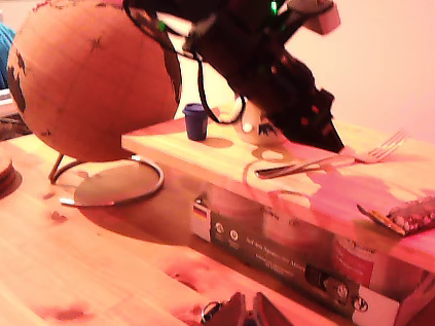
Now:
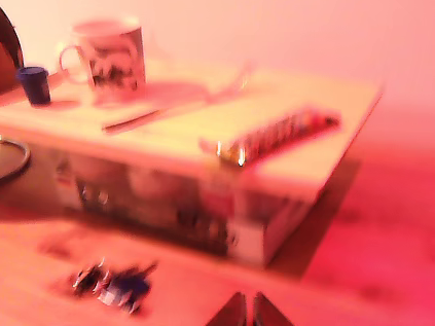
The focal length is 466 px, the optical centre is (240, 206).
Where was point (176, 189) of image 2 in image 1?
[310, 242]
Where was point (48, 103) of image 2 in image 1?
[204, 138]
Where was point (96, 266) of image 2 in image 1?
[220, 301]
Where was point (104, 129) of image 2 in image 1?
[256, 171]
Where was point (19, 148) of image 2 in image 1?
[155, 171]
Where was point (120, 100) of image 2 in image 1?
[269, 146]
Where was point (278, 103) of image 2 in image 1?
[430, 176]
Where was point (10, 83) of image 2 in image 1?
[170, 115]
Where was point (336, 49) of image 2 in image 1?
out of view
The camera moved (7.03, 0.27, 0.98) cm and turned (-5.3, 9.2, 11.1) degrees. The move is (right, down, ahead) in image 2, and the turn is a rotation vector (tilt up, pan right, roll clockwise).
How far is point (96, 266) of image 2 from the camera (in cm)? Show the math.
Match in image 1: (220, 301)
Lens distortion: small
Corrected for the turn = (220, 301) rotated by (5.3, -9.2, -11.1) degrees = (160, 268)
Parallax in x = 160 - 96 = 64 px
Pixels from centre = 160 - 240 = -80 px
Depth = (focal length * move right - pixels from centre * move ahead) / parallax = (466 * 7.03 - (-80) * 0.98) / 64 = (3275.98 - (-78.4)) / 64 = 3354.38 / 64 = 52.4 cm
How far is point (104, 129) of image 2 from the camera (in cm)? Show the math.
Match in image 1: (256, 171)
Lens distortion: small
Corrected for the turn = (256, 171) rotated by (5.3, -9.2, -11.1) degrees = (170, 132)
Parallax in x = 170 - 104 = 66 px
Pixels from centre = 170 - 240 = -70 px
Depth = (focal length * move right - pixels from centre * move ahead) / parallax = (466 * 7.03 - (-70) * 0.98) / 66 = (3275.98 - (-68.6)) / 66 = 3344.58 / 66 = 50.7 cm
